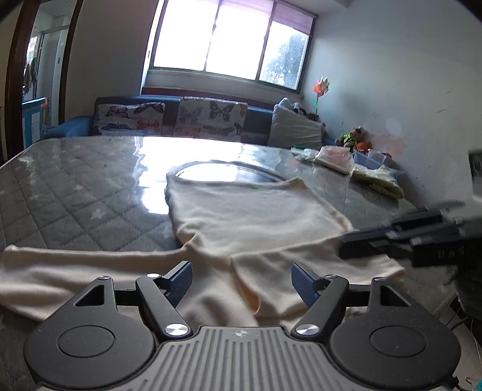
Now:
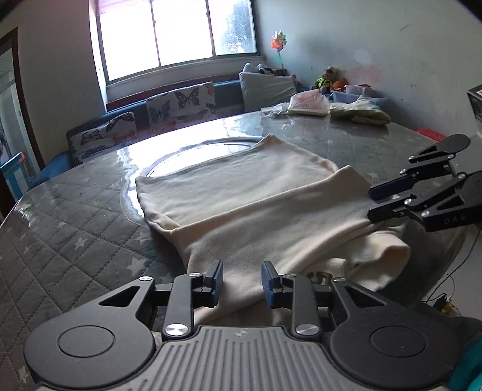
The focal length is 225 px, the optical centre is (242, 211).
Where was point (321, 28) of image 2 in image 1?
[364, 88]
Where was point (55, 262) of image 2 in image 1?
[66, 223]
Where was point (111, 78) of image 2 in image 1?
[155, 64]
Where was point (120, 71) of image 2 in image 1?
[165, 61]
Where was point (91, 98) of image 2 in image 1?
[131, 75]
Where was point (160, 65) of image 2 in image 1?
[204, 69]
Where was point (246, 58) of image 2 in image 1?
[285, 92]
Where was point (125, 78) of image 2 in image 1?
[168, 69]
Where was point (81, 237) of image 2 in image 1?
[100, 209]
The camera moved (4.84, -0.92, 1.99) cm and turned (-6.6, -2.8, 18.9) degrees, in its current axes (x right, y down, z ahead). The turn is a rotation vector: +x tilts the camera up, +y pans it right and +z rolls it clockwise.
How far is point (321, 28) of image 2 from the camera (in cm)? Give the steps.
In image 1: (364, 88)
Lens distortion: too large to triangulate
Depth ~ 156.6 cm
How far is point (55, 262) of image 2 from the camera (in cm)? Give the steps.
In image 1: (66, 223)
Lens distortion: too large to triangulate
Depth ~ 21.8 cm
